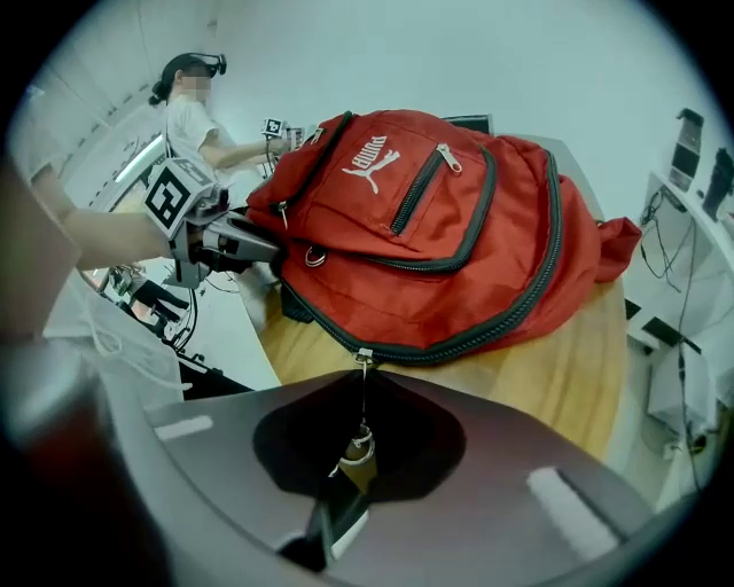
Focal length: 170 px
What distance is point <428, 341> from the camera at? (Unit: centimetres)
13.7
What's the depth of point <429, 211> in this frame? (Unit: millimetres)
157
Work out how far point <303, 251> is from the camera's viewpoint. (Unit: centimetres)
21.7
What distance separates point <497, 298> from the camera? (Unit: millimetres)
121
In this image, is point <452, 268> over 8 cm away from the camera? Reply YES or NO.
YES
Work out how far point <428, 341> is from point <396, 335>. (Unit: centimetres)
2.8
